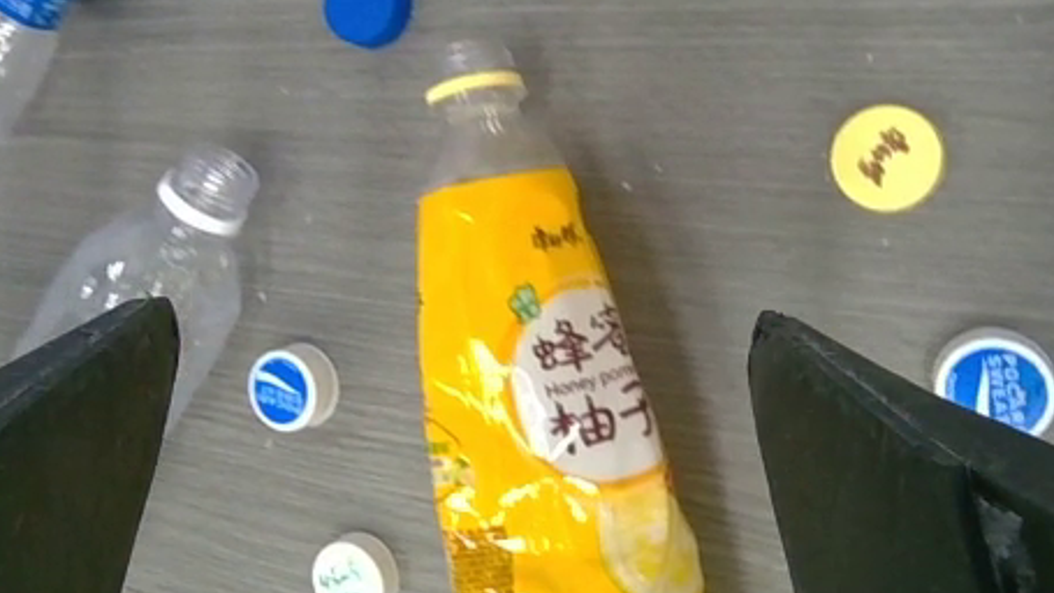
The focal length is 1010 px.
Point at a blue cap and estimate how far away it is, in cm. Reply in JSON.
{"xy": [371, 1], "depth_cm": 34.5}
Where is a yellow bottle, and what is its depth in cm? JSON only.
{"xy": [568, 540], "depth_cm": 27.2}
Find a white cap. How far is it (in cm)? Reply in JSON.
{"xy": [357, 580], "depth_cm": 35.4}
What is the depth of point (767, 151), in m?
0.30
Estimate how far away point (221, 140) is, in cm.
39.0
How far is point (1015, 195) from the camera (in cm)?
27.2
